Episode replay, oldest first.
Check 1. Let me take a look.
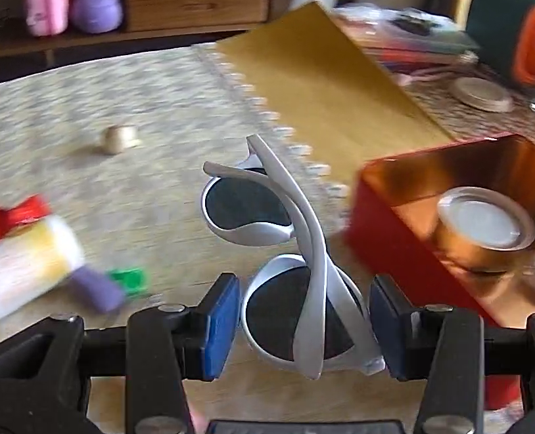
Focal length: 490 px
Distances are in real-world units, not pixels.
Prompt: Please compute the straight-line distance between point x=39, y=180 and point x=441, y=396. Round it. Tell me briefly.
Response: It comes to 16 in.

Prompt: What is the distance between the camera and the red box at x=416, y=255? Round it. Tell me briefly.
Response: 11 in.

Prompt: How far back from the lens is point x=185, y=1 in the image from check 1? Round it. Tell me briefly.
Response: Around 61 in.

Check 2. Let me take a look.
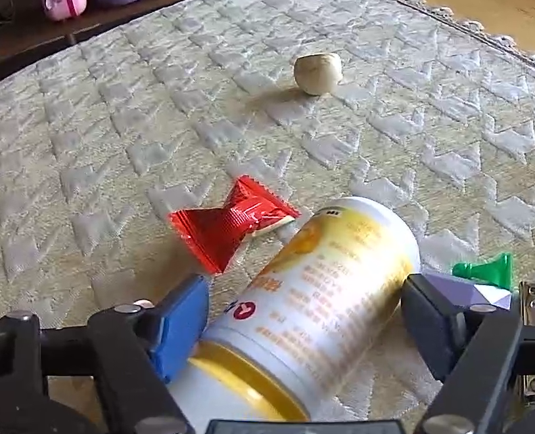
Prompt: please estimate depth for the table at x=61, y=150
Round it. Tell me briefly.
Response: The depth is 12 in.

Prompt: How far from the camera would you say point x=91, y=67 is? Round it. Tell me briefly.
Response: Roughly 15 in from the viewpoint.

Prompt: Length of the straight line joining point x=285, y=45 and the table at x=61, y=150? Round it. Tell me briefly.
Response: Roughly 7 in.

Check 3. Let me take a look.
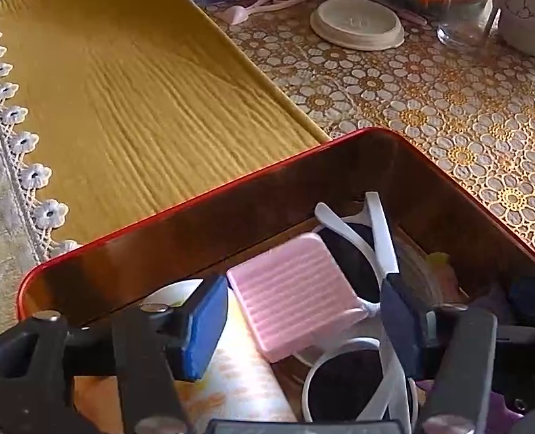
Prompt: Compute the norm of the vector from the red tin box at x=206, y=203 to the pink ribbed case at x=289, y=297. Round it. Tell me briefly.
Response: Close to 2 in.

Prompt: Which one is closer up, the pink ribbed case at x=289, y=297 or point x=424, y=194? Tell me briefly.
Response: Should be the pink ribbed case at x=289, y=297.

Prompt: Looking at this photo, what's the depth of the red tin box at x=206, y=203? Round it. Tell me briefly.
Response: Roughly 8 in from the viewpoint.

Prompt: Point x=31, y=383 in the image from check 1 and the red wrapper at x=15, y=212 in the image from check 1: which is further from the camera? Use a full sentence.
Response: My answer is the red wrapper at x=15, y=212 in the image from check 1.

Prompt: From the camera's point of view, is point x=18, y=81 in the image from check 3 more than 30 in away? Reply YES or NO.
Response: NO.

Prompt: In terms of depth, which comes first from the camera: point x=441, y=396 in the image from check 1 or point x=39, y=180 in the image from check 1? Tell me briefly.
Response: It's point x=441, y=396 in the image from check 1.

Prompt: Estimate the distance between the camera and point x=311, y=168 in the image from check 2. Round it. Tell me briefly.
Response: I'd estimate 10 in.

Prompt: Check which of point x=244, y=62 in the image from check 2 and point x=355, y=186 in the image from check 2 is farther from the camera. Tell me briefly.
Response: Point x=244, y=62 in the image from check 2 is farther.

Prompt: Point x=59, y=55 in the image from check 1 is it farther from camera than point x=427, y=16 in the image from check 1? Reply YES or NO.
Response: YES.

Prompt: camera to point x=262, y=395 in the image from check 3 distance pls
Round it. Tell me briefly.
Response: It's roughly 6 in from the lens.

